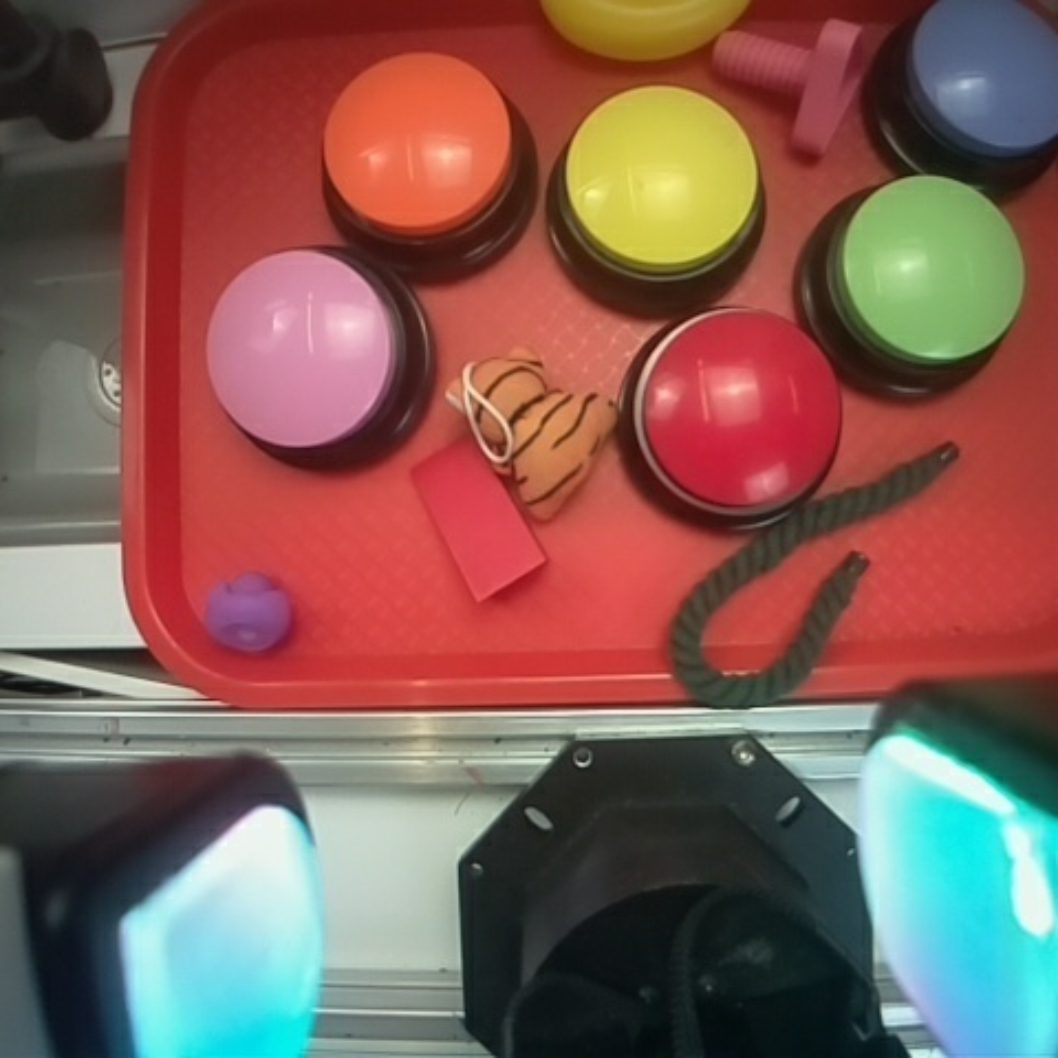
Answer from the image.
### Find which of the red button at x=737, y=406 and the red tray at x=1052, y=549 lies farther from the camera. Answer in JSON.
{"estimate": "red tray"}

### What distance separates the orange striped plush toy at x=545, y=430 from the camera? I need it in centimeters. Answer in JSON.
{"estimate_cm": 25.4}

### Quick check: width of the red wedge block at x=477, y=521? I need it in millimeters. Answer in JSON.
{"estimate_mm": 30}

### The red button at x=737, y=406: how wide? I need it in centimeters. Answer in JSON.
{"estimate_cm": 7.4}

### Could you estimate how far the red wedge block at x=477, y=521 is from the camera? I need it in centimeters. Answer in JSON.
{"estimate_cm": 27.3}

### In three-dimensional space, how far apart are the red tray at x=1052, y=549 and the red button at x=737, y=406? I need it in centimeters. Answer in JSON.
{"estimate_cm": 15.4}

